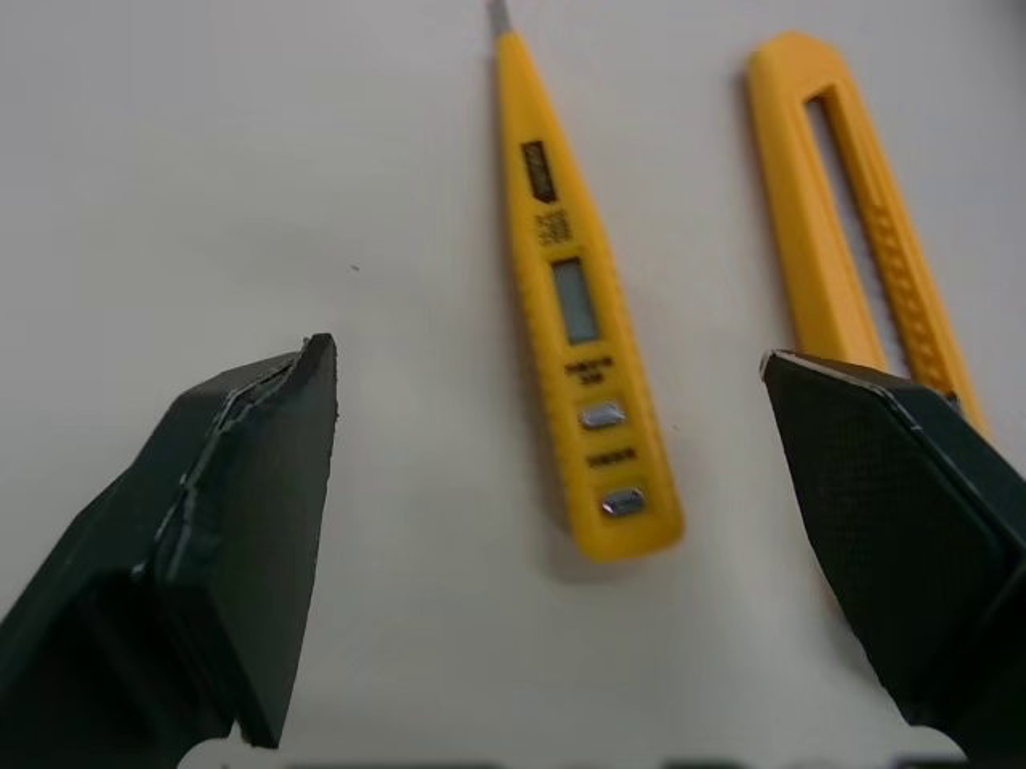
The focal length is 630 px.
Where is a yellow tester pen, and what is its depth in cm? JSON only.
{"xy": [611, 455], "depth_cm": 10.8}
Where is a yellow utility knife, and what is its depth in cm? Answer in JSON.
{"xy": [868, 308], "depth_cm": 13.2}
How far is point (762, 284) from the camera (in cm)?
13.4
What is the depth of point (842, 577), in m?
0.08
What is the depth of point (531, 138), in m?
0.13
